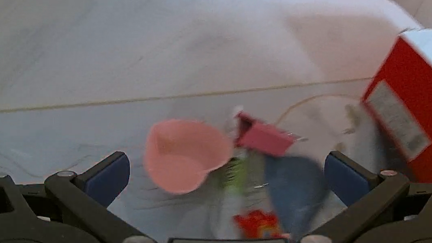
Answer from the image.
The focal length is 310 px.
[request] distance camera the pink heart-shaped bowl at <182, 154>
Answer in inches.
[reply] 10.3 inches
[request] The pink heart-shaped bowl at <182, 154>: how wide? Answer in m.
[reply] 0.066 meters
